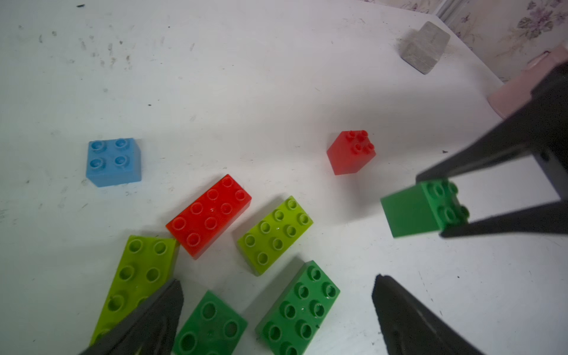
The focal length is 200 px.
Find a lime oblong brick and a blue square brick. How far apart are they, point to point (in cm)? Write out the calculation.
Lime oblong brick: at (271, 237), depth ≈ 16.7 cm
Blue square brick: at (113, 158), depth ≈ 15.9 cm
Difference in the image plane ≈ 14.0 cm
Depth difference = 16.7 - 15.9 = 0.8 cm
Straight-line distance = √(difference in the image plane² + depth difference²) = √(14.0² + 0.8²) = 14.0 cm
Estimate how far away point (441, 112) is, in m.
0.364
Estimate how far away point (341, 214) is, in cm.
21.6
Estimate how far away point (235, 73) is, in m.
0.273
